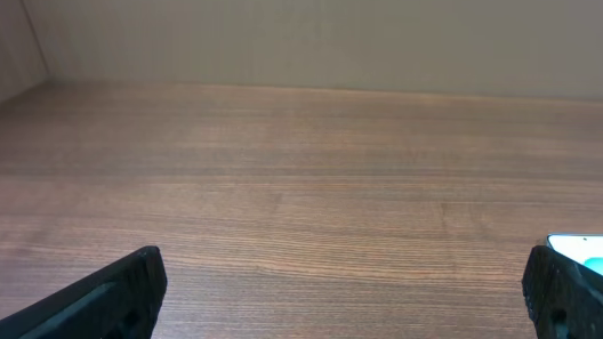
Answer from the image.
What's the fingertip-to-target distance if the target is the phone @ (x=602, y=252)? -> Approx. 32.0 cm
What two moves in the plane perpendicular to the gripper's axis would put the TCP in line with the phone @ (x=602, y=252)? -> 22.0 cm to the right, then 15.9 cm down
